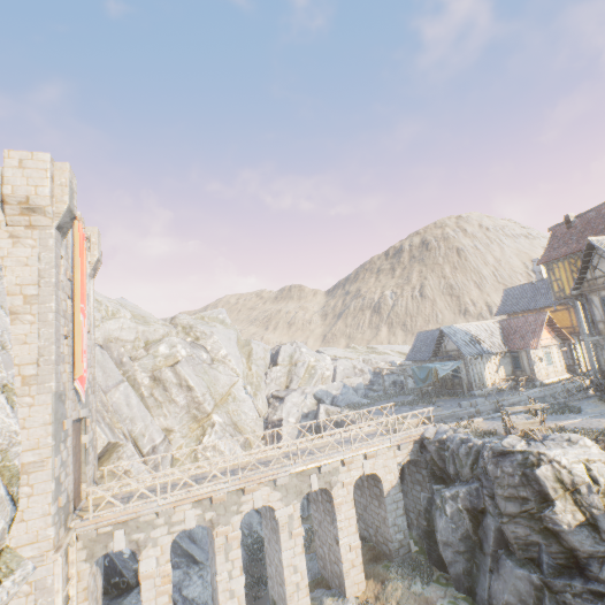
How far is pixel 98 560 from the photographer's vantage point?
60.1 feet

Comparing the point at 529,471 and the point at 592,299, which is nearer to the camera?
the point at 529,471

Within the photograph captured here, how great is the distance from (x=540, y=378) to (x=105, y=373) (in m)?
35.8

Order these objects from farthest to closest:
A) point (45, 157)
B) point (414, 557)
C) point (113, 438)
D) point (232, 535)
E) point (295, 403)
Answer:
1. point (295, 403)
2. point (113, 438)
3. point (414, 557)
4. point (232, 535)
5. point (45, 157)

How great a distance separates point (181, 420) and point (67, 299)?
723 inches

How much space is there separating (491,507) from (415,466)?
250 inches

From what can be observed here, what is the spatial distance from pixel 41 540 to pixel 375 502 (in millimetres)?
15731

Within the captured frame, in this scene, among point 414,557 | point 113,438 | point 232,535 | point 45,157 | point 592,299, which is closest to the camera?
point 45,157

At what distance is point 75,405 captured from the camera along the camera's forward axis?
17788 mm

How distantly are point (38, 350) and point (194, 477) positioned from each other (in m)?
10.1

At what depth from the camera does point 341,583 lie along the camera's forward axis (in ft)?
64.5

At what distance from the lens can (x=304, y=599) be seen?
18.4 meters

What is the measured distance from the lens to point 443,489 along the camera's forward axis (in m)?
20.1

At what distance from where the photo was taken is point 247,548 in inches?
1075

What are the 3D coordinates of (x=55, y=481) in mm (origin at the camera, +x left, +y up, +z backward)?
(8779, -6377, -14275)

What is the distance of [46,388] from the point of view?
14.5 metres

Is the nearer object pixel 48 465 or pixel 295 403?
pixel 48 465

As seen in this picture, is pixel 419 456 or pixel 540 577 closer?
pixel 540 577

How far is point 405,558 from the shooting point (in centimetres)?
2043

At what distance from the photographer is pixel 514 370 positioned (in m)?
33.9

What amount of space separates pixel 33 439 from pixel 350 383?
33.4m

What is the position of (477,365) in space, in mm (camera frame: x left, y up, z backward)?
(-16129, -5679, -32934)

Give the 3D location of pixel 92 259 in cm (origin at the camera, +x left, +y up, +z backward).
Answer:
(1231, 262, -2260)
